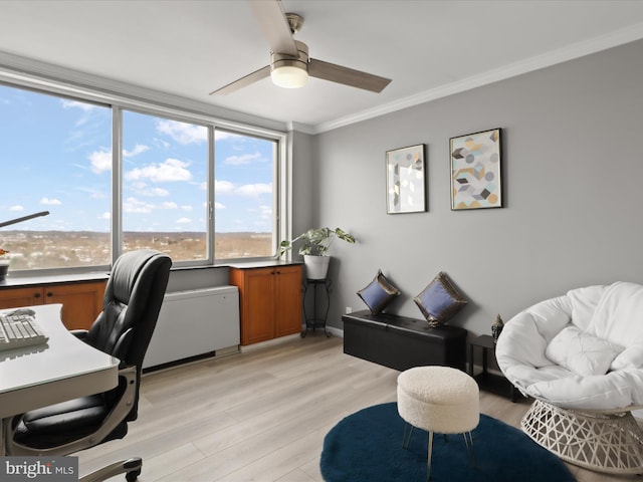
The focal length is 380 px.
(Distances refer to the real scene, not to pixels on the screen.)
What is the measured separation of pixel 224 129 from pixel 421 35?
2.54 meters

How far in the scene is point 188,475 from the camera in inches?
79.1

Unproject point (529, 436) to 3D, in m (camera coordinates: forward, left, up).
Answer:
(2.31, -1.27, -1.19)

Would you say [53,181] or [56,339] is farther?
[53,181]

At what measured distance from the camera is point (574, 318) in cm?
264

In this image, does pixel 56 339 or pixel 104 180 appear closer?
pixel 56 339

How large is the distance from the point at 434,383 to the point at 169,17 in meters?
2.73

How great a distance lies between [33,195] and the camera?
319cm

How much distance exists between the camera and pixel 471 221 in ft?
11.4

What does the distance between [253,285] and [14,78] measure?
2.72 m

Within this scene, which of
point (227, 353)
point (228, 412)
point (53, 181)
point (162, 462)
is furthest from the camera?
point (227, 353)

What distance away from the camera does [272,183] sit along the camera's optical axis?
493cm

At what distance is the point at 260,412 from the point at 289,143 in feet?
10.7

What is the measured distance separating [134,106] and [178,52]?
1.04 m

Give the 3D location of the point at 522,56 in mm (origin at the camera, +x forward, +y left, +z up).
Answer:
(3010, -1592, 1457)

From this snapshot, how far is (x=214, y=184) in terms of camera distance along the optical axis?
4324mm

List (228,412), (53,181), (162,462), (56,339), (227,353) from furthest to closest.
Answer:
(227,353), (53,181), (228,412), (162,462), (56,339)

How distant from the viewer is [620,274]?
269 centimetres

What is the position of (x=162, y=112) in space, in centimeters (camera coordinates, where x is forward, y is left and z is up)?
(387, 162, 130)

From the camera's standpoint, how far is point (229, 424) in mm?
2559

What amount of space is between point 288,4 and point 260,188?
269 centimetres

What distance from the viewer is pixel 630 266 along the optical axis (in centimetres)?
265

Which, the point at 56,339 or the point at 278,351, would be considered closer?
the point at 56,339
